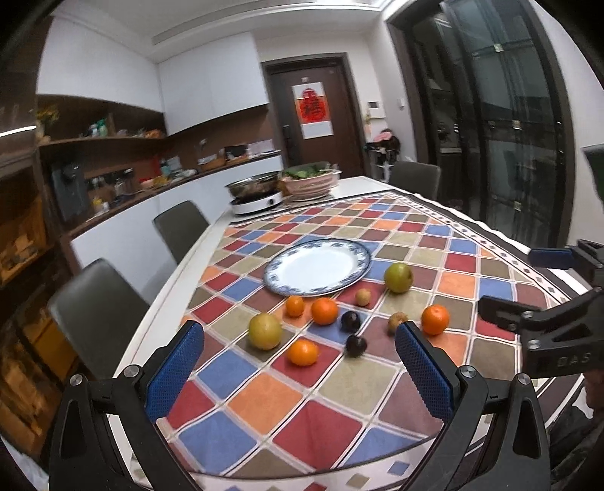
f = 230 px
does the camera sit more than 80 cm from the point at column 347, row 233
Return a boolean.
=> false
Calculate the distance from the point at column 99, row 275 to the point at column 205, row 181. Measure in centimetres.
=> 159.4 cm
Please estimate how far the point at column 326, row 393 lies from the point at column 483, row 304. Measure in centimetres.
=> 18.5 cm
